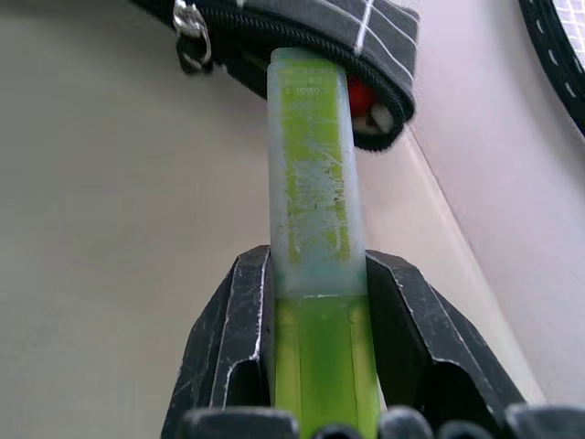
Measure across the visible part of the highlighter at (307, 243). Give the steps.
True size ≈ 2.3 cm
Endpoints: (270, 244), (363, 242)
Size in the image = √((363 − 270)² + (244 − 242)²) = 93 px
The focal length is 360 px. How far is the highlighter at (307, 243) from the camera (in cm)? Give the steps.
Depth = focal length × true size ÷ size in the image = 360 × 2.3 ÷ 93 = 8.9 cm
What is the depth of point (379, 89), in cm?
10.5
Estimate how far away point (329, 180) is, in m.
0.093
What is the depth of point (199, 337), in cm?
6.2
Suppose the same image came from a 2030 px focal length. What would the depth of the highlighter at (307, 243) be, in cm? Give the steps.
Depth = focal length × true size ÷ size in the image = 2030 × 2.3 ÷ 93 = 50.2 cm
